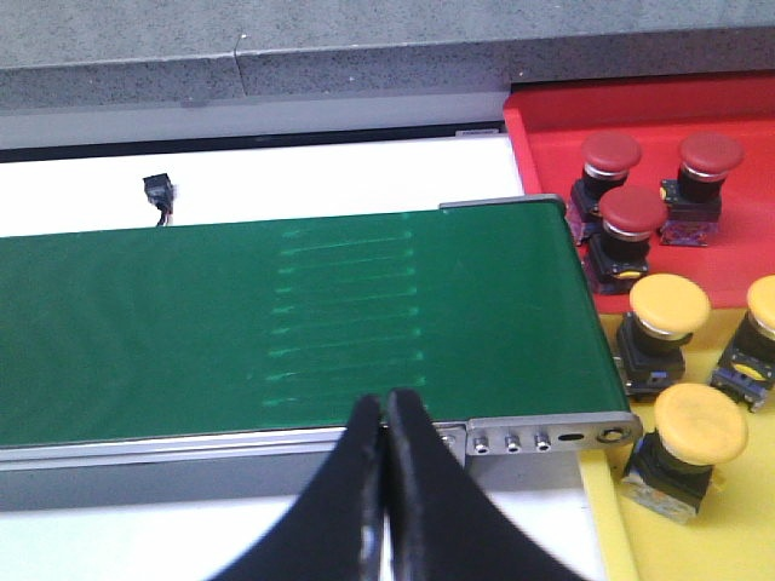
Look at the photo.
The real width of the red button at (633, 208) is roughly 3.7 cm.
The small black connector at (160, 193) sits 49.7 cm from the camera.
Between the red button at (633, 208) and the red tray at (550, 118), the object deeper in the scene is the red tray.
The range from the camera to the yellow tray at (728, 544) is 29.5 cm.
